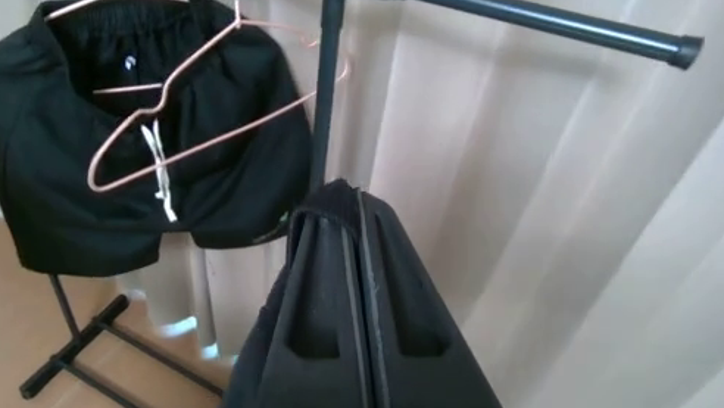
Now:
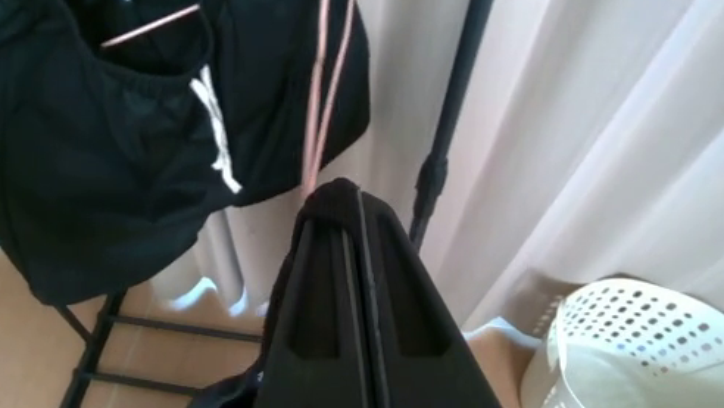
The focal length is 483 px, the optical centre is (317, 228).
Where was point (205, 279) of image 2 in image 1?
[191, 318]
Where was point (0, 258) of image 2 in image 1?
hidden
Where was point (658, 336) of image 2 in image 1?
out of view
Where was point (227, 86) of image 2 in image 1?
[183, 141]
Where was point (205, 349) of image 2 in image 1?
[165, 378]
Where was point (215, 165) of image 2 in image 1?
[157, 195]
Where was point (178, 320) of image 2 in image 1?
[156, 345]
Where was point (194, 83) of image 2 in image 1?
[143, 128]
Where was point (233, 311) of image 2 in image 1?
[204, 353]
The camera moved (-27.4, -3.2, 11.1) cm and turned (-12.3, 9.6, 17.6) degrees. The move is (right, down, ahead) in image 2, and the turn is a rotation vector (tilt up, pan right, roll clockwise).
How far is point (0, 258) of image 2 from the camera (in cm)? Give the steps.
Match in image 1: hidden, so can't triangulate
Depth by eye ≈ 149.1 cm
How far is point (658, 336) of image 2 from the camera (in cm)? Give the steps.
Match in image 1: out of view, so can't triangulate
Depth by eye ≈ 113.9 cm
